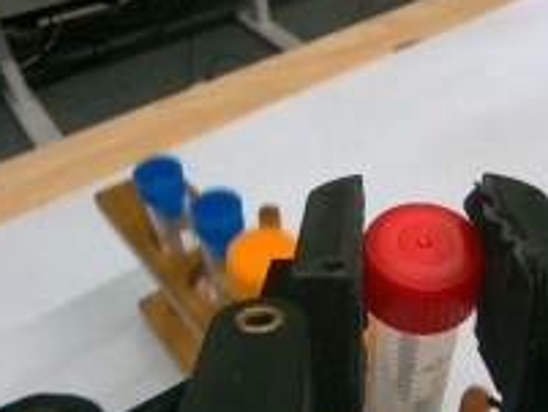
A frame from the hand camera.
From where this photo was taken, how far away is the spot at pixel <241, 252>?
6.6 in

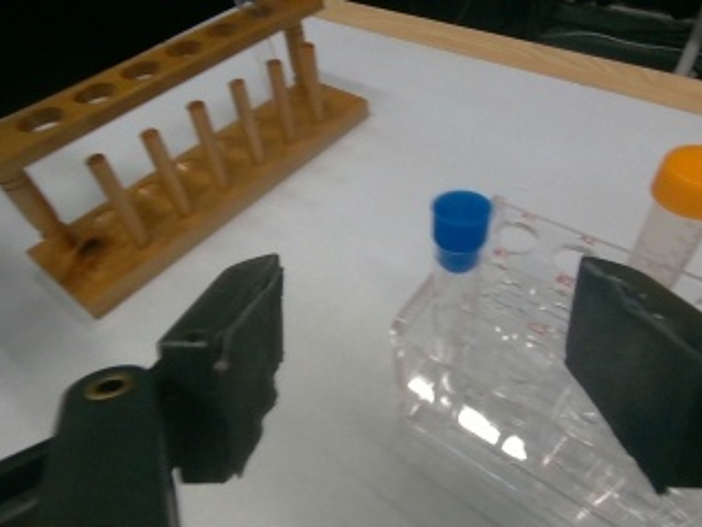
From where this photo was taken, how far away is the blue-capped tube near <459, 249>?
5.1 in

